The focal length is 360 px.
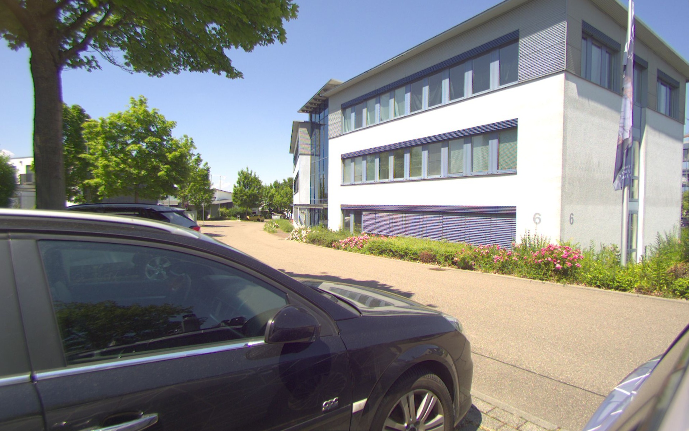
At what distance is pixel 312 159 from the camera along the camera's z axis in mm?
32900

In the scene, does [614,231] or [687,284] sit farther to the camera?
[614,231]

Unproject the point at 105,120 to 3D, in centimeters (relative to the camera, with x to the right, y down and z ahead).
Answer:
(-1382, -516, 2101)

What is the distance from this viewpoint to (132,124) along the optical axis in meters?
21.7

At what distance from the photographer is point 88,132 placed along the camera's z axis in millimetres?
22444

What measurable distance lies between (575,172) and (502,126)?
3.04 m

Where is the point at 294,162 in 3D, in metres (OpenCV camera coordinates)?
(-6.59, -6.78, 51.12)

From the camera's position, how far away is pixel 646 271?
291 inches

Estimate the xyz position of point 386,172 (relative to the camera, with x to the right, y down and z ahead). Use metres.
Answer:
(2.73, -2.19, 20.91)

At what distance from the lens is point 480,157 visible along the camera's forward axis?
1505cm

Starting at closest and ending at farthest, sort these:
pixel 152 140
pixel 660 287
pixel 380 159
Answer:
pixel 660 287
pixel 380 159
pixel 152 140

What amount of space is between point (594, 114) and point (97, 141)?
2624cm

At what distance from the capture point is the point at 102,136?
21317 millimetres

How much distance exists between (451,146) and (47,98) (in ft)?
49.8

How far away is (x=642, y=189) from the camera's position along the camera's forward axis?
1632 centimetres

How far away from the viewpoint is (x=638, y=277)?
7748mm

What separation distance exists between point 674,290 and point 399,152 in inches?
603

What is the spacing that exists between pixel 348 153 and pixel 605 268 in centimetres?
1628

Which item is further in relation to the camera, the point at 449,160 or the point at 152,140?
the point at 152,140

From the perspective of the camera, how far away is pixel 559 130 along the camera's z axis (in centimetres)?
1217

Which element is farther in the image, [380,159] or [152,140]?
[152,140]

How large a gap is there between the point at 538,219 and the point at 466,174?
352cm

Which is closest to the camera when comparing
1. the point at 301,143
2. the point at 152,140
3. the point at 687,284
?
the point at 687,284
